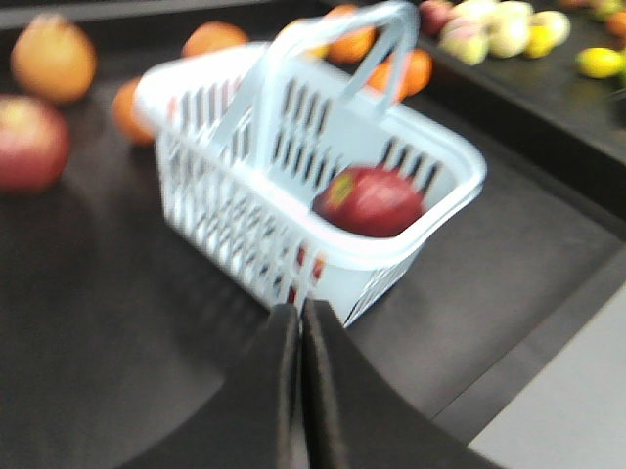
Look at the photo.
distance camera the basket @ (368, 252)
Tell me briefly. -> The scene depth at the basket @ (368, 252) is 0.319 metres.
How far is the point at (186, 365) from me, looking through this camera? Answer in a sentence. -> Relative to the camera, the point at (186, 365) sits at a depth of 0.387 metres.
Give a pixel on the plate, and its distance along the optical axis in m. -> This image doesn't seem to have a plate in it.
